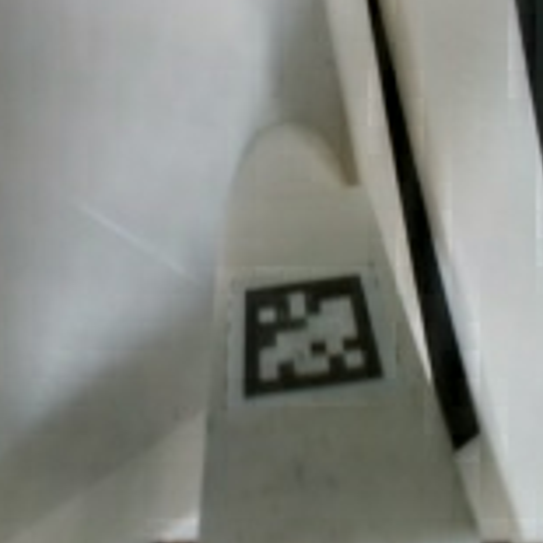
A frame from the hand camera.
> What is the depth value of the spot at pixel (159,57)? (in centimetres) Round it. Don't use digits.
fourteen centimetres
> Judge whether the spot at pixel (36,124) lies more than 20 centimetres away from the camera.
no
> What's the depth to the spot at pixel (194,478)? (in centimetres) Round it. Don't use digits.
fourteen centimetres
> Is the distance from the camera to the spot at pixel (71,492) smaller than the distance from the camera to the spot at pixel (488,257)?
no
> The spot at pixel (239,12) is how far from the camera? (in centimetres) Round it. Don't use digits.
thirteen centimetres
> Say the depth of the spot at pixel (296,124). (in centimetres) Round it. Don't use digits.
thirteen centimetres
